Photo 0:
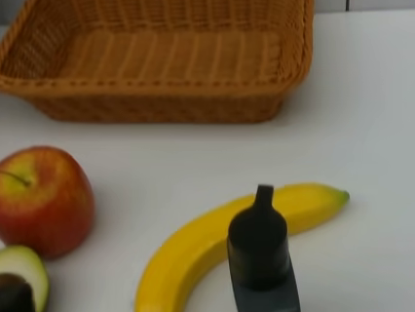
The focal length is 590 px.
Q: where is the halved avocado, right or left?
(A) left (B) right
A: A
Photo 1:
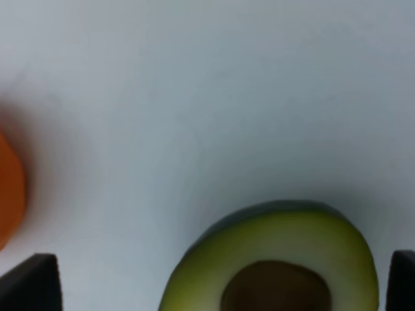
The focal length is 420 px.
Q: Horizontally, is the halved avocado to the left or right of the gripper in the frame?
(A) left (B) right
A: B
